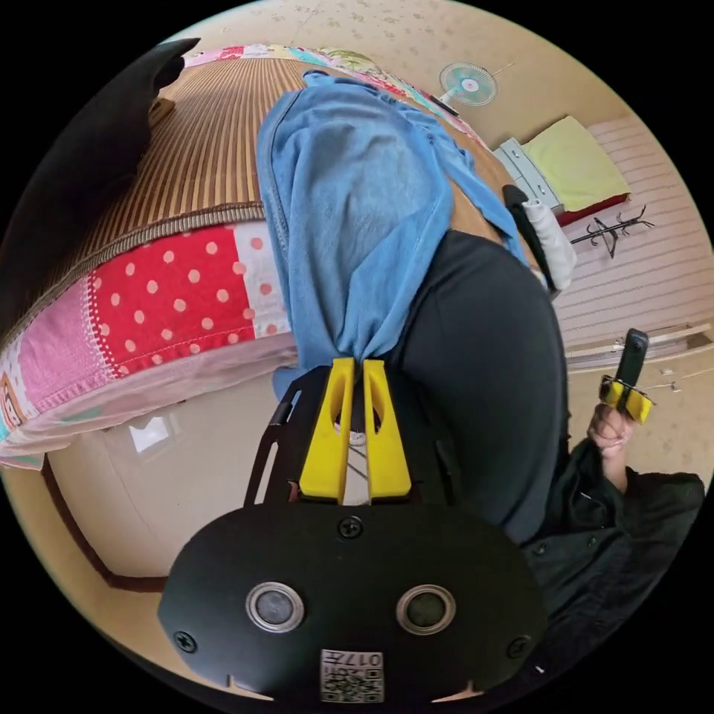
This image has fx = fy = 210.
Compute the depth of point x=204, y=330 in camera coordinates.
Answer:
16.0cm
In this photo, does point x=175, y=348 lie less than 33cm from the point the shot was taken from? True or false?
Answer:
true
Tell me by how much point x=275, y=348 is farther from the camera than point x=259, y=225.
Answer:
10.1cm
I'd like the distance from the camera to point x=191, y=236.
Answer:
12.2cm
Guess how far point x=210, y=267 is from the lens.
Answer:
14.2cm
Find the depth of point x=263, y=206.
Answer:
14.7cm
What is the distance between point x=263, y=206 and point x=175, y=348, measured point to point?
Answer:
15.4cm
